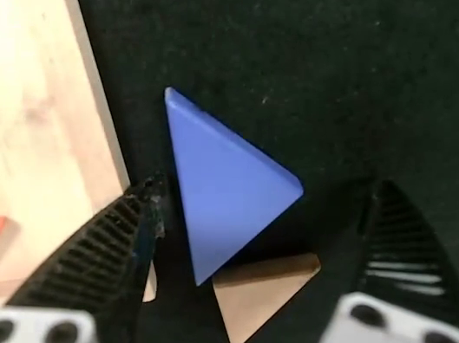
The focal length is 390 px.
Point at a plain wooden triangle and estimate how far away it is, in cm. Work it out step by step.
Pixel: (257, 298)
Edge pixels: (220, 311), (303, 285)
Size in the image = √((303 − 220)² + (311 − 285)²) = 87 px
Actual size ≈ 3.0 cm
Distance from the camera = focal length × actual size / size in the image = 390 × 3.0 / 87 = 13.4 cm
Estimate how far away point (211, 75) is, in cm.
10.9
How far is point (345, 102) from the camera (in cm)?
11.4
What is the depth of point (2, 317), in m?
0.074
